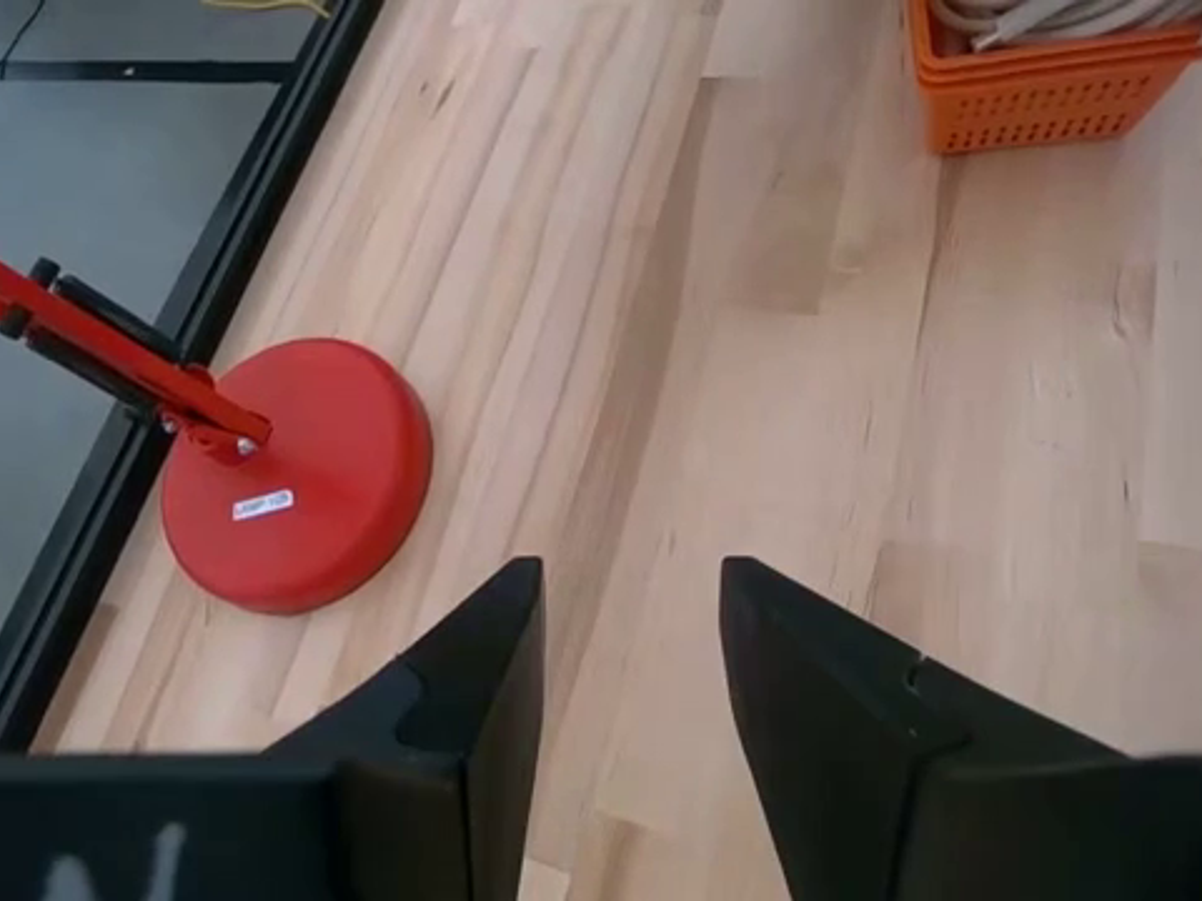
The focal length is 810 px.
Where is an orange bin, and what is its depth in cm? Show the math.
Pixel: (1055, 91)
Opposite edges: (917, 77), (1178, 77)
Apparent span = 1178 − 917 = 261 px
True span ≈ 10.5 cm
Depth = focal length × true span / apparent span = 810 × 10.5 / 261 = 32.6 cm
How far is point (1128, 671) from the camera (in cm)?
30.0
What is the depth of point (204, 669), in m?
0.407
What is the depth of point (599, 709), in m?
0.347
